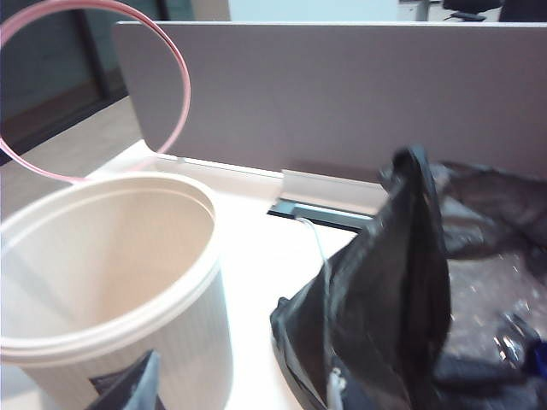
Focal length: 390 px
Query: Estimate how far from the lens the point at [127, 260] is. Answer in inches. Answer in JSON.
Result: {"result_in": 20.1}
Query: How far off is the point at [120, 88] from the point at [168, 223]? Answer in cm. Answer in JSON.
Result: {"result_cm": 365.3}
